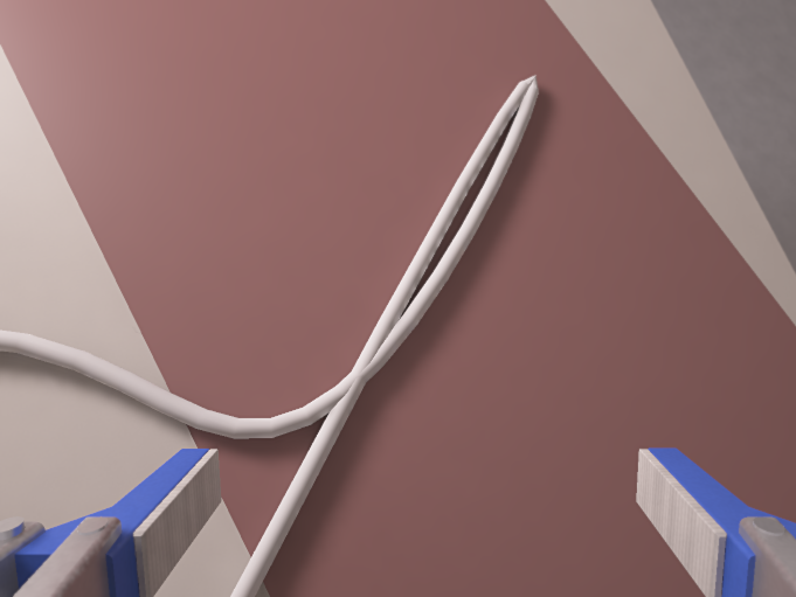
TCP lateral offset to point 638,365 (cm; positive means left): -8.9
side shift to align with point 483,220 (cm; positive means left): -2.4
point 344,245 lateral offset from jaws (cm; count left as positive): 3.3
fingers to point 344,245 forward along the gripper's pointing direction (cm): 8.2
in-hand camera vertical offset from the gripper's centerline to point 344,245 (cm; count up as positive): 5.1
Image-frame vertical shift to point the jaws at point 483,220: up
